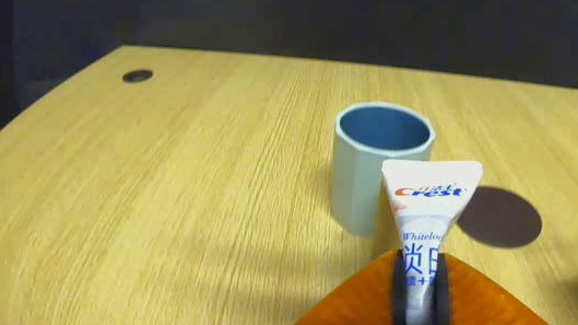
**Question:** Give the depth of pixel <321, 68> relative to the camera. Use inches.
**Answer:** 23.4 in.

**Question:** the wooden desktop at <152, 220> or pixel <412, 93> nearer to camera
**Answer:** The wooden desktop at <152, 220>.

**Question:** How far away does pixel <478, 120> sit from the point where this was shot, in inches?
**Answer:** 18.1 in.

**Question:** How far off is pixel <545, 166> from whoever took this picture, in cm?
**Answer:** 37.2 cm.

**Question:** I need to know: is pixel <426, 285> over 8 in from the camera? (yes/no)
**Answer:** No.

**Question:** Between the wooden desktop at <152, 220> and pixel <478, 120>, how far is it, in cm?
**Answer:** 46.1 cm.

